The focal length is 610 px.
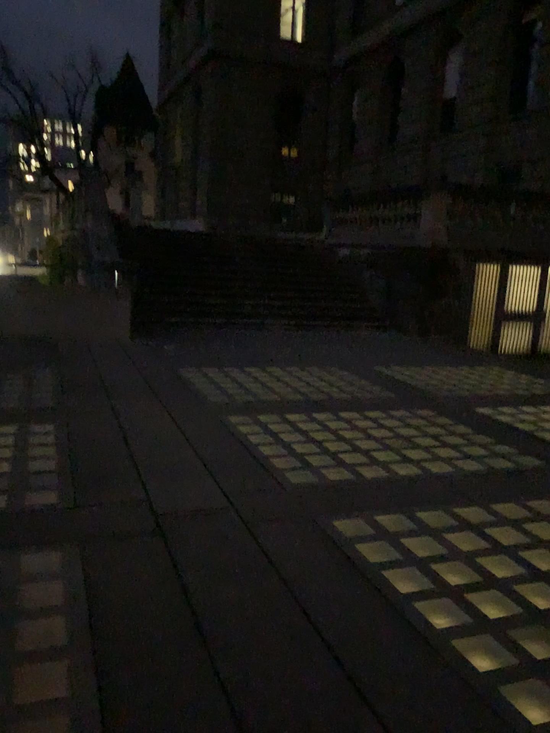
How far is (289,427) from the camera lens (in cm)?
493

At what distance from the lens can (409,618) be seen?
2.47 m

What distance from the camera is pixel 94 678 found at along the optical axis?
6.61 feet

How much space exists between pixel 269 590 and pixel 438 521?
125cm

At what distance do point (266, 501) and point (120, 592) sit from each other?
119 centimetres

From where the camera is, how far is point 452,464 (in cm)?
432

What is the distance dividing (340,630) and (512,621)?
0.73 metres

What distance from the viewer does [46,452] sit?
4082mm

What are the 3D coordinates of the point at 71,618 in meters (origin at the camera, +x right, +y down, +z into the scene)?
(-0.77, 0.99, 2.32)

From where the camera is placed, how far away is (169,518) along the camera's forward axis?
3229 mm

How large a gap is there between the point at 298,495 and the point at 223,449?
896 mm

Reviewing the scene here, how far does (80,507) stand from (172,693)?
5.01 ft

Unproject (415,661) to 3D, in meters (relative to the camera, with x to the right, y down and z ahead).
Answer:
(0.52, 1.11, 2.22)

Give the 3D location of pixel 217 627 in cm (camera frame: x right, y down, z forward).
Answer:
(-22, 103, 233)

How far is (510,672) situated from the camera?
219 cm

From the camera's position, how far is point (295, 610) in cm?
247

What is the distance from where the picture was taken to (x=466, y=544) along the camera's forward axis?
3143mm
